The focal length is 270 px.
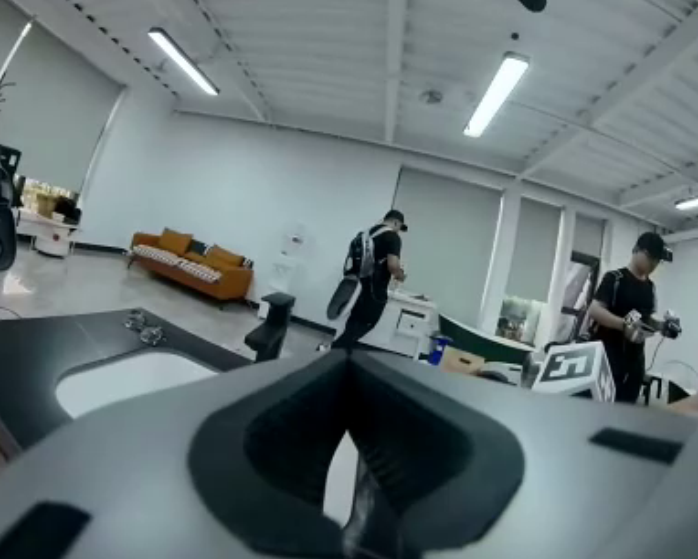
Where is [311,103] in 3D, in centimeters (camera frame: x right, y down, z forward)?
(-50.4, -232.8, 315.6)

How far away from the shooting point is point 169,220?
12.848ft

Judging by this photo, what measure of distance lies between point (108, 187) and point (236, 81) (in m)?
2.690

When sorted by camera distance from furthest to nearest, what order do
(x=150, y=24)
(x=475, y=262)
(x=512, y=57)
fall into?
(x=475, y=262), (x=150, y=24), (x=512, y=57)

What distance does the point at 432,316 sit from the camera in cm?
312.5

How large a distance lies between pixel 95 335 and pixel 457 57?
2786 millimetres

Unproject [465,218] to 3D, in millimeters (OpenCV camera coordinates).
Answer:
(1640, -820, 3644)

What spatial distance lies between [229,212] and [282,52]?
7.971ft

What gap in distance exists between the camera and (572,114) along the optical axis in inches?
77.00

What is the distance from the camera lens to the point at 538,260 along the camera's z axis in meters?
3.608

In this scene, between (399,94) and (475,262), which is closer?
(399,94)

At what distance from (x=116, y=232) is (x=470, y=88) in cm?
546.7

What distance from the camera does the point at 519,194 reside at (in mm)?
3491

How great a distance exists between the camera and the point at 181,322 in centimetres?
256.5

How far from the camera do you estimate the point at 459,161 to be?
3547 millimetres

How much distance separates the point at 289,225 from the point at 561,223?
4.079 metres

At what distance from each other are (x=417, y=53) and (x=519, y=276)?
10.585 ft

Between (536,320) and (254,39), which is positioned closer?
(254,39)

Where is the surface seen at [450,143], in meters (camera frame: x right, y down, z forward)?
(1.419, -1.827, 3.348)

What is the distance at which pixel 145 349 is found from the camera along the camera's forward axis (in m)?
0.486

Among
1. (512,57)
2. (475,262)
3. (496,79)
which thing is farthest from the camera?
(475,262)

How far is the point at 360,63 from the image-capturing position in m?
2.154
